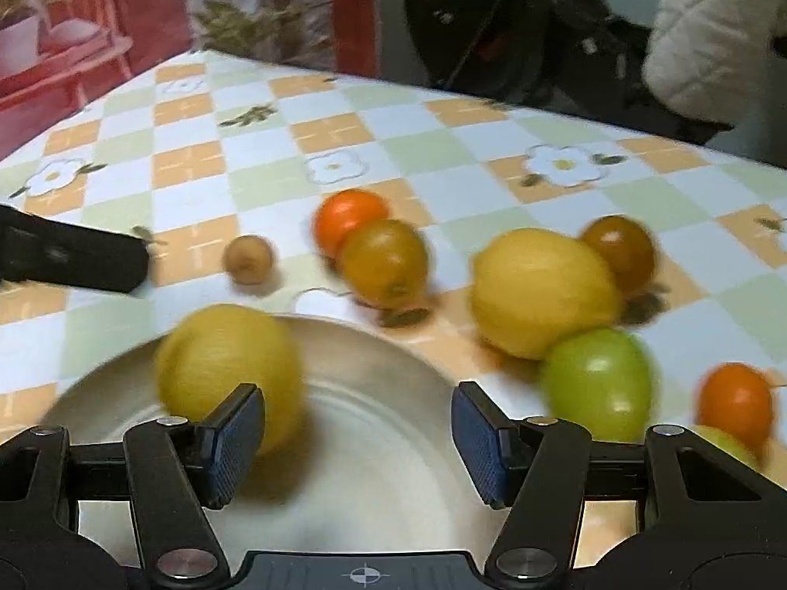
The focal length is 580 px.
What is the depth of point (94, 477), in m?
0.084
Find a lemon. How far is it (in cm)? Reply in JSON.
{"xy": [541, 286], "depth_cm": 22.0}
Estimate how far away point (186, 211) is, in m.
0.366
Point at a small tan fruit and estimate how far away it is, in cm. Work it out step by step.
Position in the image: (249, 254)
Edges: (222, 260), (274, 260)
Span in pixels = 274 - 222 = 52 px
Actual span ≈ 2.8 cm
Distance from the camera = focal length × actual span / span in pixels = 580 × 2.8 / 52 = 31.2 cm
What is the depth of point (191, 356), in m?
0.193
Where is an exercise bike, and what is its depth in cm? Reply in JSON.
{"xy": [502, 10], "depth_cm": 112.5}
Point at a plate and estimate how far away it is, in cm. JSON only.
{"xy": [374, 474], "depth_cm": 20.8}
